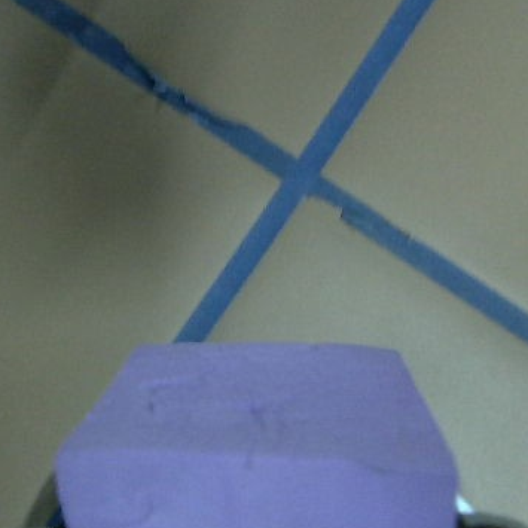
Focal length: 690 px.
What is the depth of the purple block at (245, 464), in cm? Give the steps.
Actual span ≈ 6.4 cm
Endpoints: (57, 464), (454, 464)
Apparent span = 454 − 57 = 397 px
Depth = focal length × actual span ÷ apparent span = 690 × 6.4 ÷ 397 = 11.1 cm
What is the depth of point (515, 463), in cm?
27.1
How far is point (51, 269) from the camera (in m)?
0.26
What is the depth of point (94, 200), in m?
0.26
